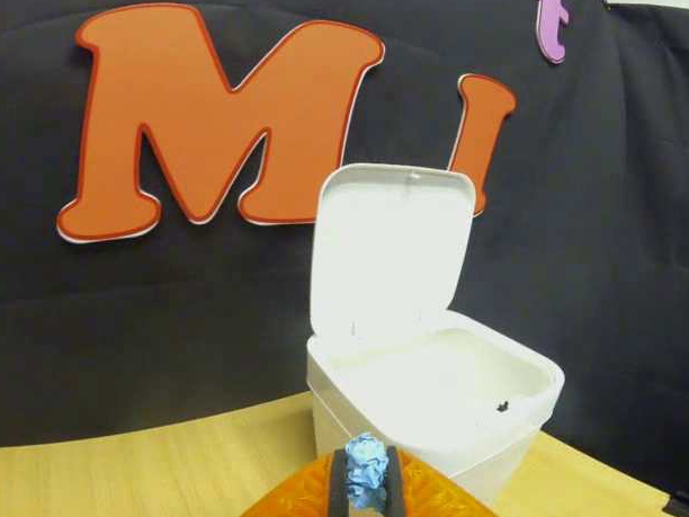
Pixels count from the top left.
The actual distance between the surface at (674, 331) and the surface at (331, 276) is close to 77.2 cm.
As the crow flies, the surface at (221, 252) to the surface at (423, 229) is 24.1 cm.
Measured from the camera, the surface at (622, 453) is 55.9 cm away.
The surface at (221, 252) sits 42.4 cm from the camera.
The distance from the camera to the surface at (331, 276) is 34.3 cm.
